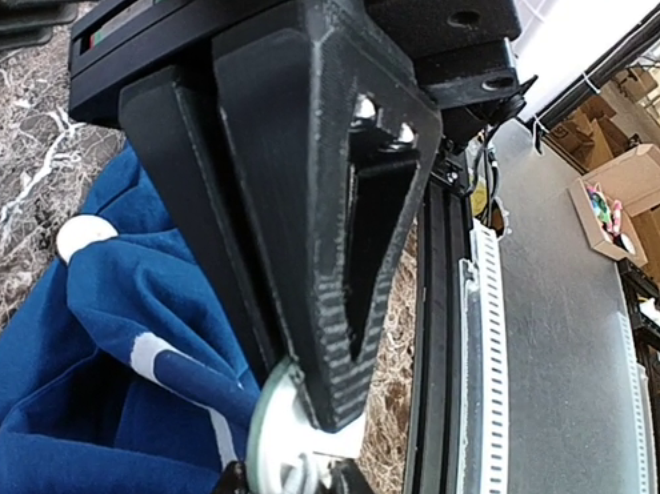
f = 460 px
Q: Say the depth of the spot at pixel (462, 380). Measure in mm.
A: 396 millimeters.
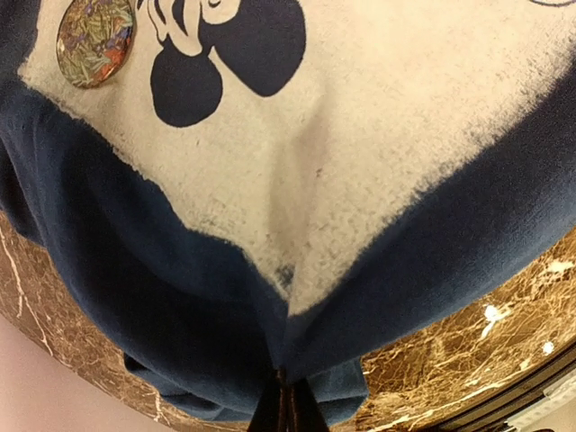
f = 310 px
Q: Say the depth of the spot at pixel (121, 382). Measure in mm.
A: 270 millimeters.
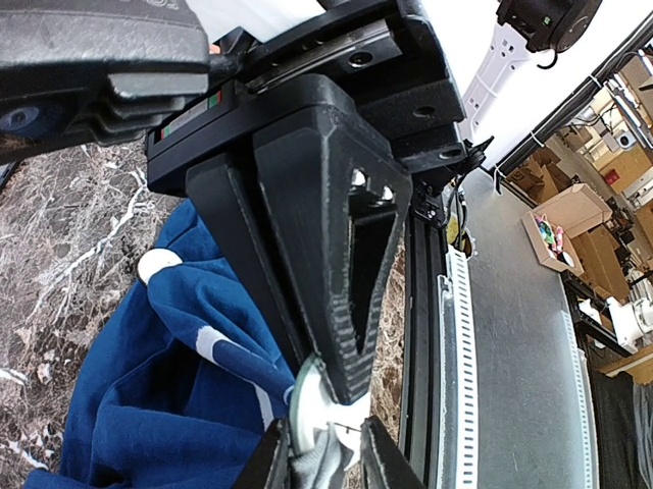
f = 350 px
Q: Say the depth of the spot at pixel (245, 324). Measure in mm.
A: 260 millimeters.
